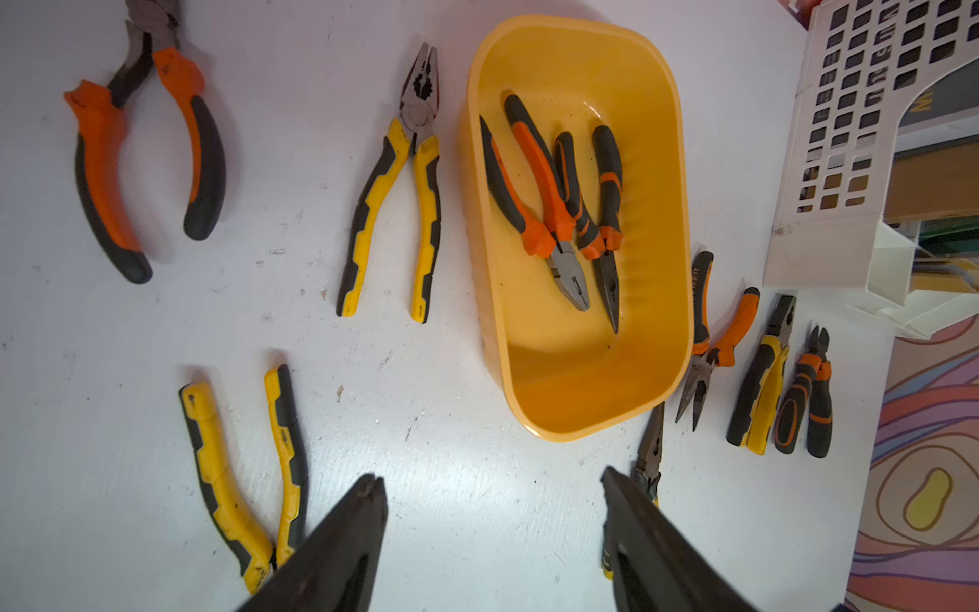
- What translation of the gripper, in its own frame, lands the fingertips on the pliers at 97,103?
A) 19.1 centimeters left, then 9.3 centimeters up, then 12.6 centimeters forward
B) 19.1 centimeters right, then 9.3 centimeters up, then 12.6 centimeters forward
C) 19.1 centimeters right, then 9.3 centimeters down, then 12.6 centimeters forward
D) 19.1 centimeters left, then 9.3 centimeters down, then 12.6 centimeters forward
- A
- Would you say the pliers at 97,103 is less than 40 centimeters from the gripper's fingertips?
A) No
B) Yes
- B
